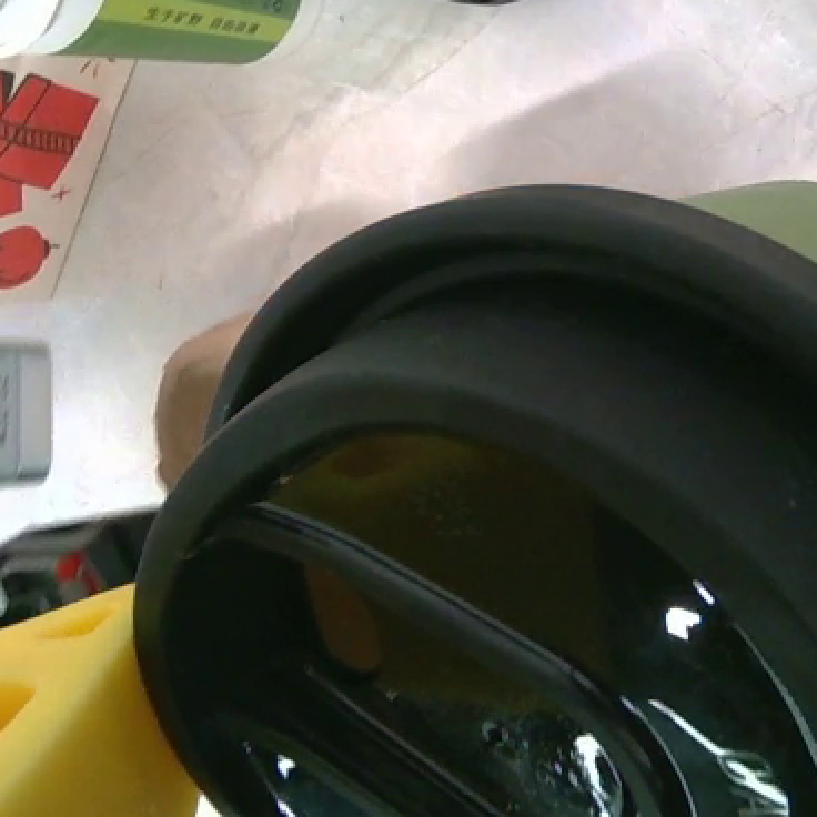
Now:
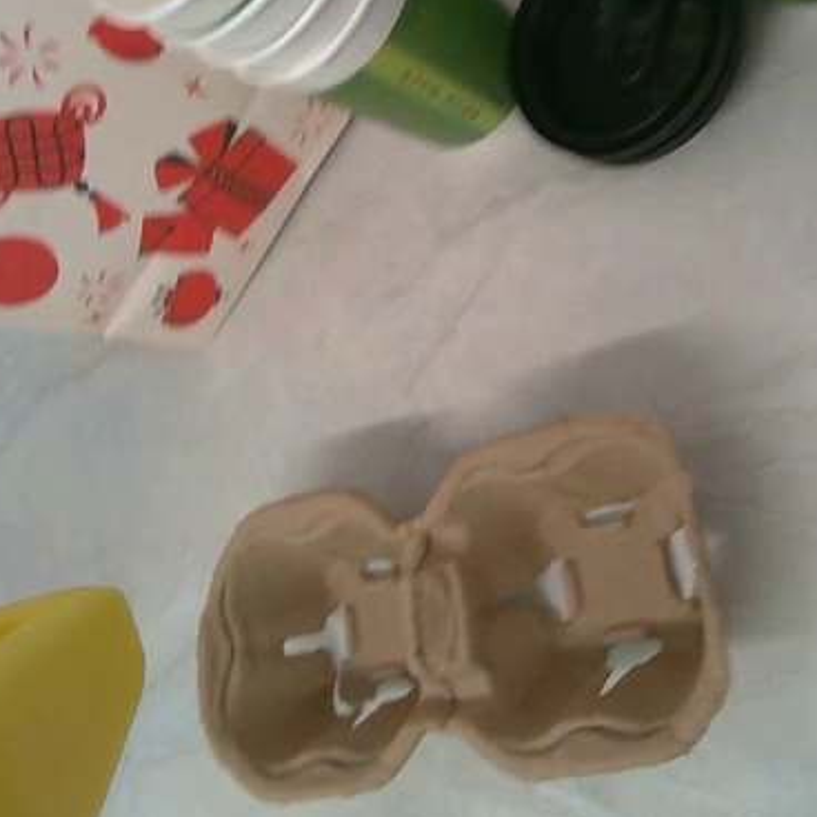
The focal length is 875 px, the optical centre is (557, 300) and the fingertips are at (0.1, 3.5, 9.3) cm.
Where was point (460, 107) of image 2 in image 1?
[233, 25]
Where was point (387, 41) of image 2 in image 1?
out of view
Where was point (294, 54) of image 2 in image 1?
[8, 25]
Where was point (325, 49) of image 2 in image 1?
[42, 11]
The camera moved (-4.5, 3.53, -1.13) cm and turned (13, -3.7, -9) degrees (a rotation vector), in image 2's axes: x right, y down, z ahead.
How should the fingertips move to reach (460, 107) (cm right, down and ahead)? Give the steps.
In image 1: (233, 25)
Lens distortion: small
Without the rotation = (233, 25) rotated by (-13, 3.7, 9) degrees = (338, 195)
Parallax in x = 338 - 460 = -122 px
Pixels from centre = 338 - 557 = -219 px
Depth = (focal length · move right - pixels from centre · move ahead) / parallax = (875 · (-4.5) - (-219) · (-1.13)) / (-122) = (-3937.5 - 247.47) / (-122) = -4184.97 / (-122) = 34.3 cm
Right of the camera = (x - centre x) · depth / focal length = (460 - 557) · 34.3 / 875 = -3.8 cm
Down from the camera = (y - centre y) · depth / focal length = (107 - 300) · 34.3 / 875 = -7.6 cm
Offset = (right, down, depth) - fingertips = (-3.8, -7.6, 34.3) - (0.1, 3.5, 9.3) = (-3.9, -11.1, 25.0) cm
Between the fingers? no
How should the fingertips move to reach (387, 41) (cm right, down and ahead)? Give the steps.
In image 1: out of view, so can't triangulate
Depth by eye ≈ 28.5 cm
Right of the camera = (x - centre x) · depth / focal length = (387 - 557) · 28.5 / 875 = -5.5 cm
Down from the camera = (y - centre y) · depth / focal length = (41 - 300) · 28.5 / 875 = -8.4 cm
Offset = (right, down, depth) - fingertips = (-5.5, -8.4, 28.5) - (0.1, 3.5, 9.3) = (-5.6, -11.9, 19.2) cm
Between the fingers? no
